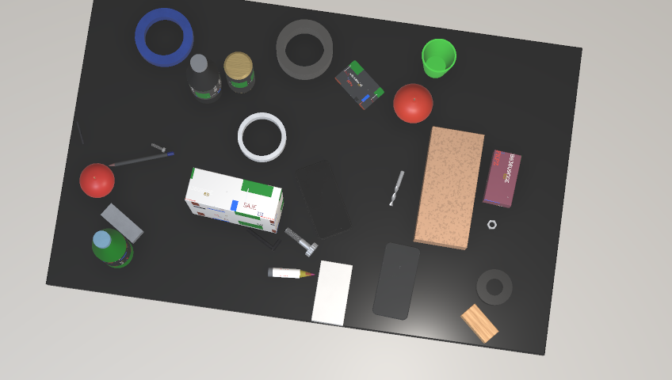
Input: Calculate the distance from the marker at 288,272 to the block at 122,223. In m, please. Reply in plain English.
Output: Around 0.33 m.
Input: Distance of the marker at 288,272 from the lens (m)? Reply in plain English.
Output: That's 3.04 m.
Input: Need depth of the spot at pixel 85,92 from the camera. In m, please. Reply in plain English.
Output: It's roughly 3.11 m from the lens.
Input: How far does the block at 122,223 lie from the point of view of this shot (m)? Reply in plain English.
Output: Roughly 3.05 m.
Input: Depth reading at the spot at pixel 55,216 (m)? Reply in plain English.
Output: 3.73 m from the camera.
Input: depth of the spot at pixel 609,230
In m, please. Reply in plain English.
Output: About 3.74 m.
Input: The spot at pixel 97,296 is how far from the camera (m)? Reply in plain English.
Output: Close to 3.70 m.
Input: distance camera the spot at pixel 444,55
In m, please. Reply in plain English.
Output: Maybe 3.10 m.
